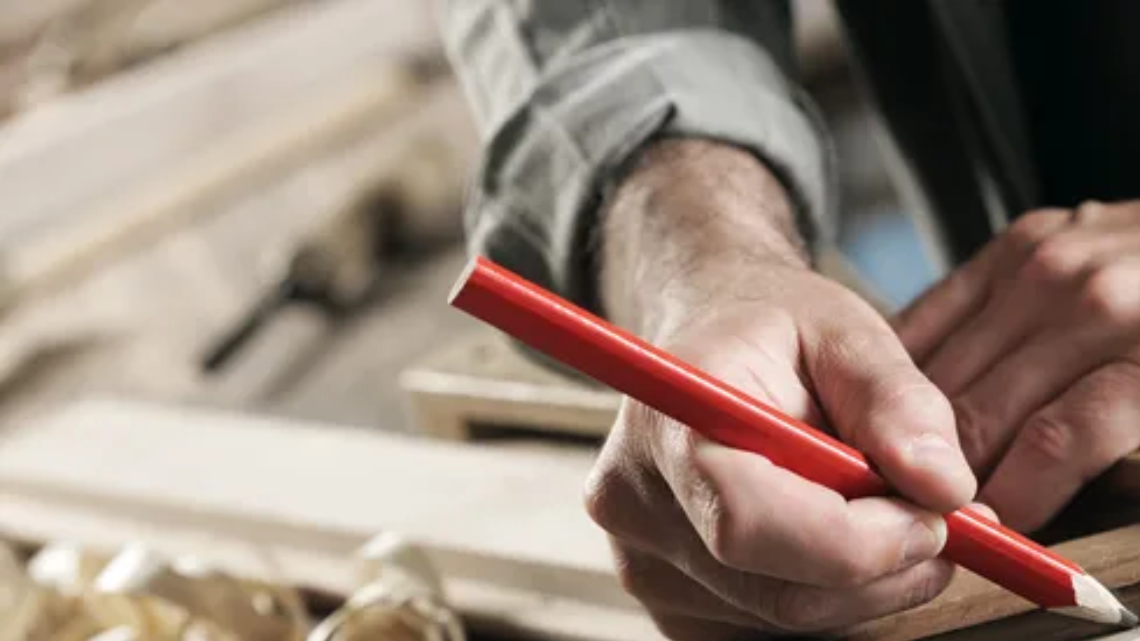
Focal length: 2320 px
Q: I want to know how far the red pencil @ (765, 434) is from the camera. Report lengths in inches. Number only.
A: 19.3
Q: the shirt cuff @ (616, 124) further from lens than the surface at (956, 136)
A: no
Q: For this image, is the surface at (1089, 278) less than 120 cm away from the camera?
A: yes
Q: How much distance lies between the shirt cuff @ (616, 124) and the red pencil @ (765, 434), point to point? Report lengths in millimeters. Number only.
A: 194
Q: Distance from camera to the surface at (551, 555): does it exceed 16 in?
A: yes
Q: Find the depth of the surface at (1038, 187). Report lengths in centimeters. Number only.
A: 84.3
